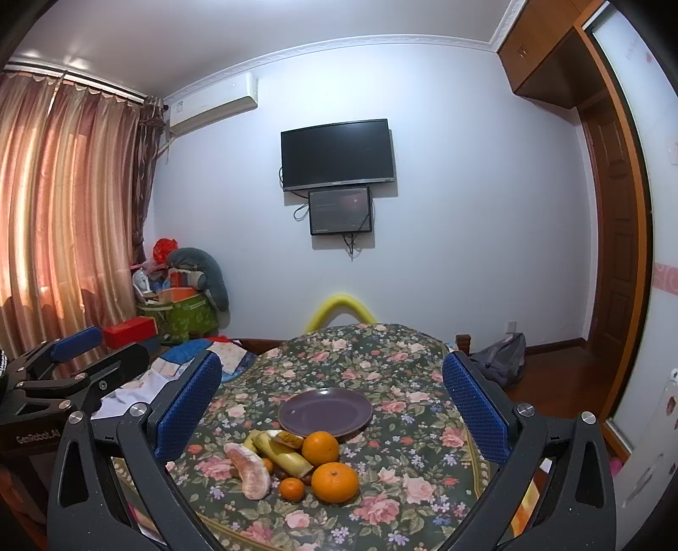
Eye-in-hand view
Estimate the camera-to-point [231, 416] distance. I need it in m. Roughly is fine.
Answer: 0.5 meters.
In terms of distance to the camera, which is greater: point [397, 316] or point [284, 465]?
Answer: Point [397, 316].
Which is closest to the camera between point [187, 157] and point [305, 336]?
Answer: Point [305, 336].
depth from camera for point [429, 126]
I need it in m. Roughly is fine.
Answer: 1.5 meters.
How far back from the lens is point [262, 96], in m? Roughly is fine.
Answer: 1.6 meters.
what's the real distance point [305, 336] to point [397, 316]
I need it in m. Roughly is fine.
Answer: 0.9 meters.
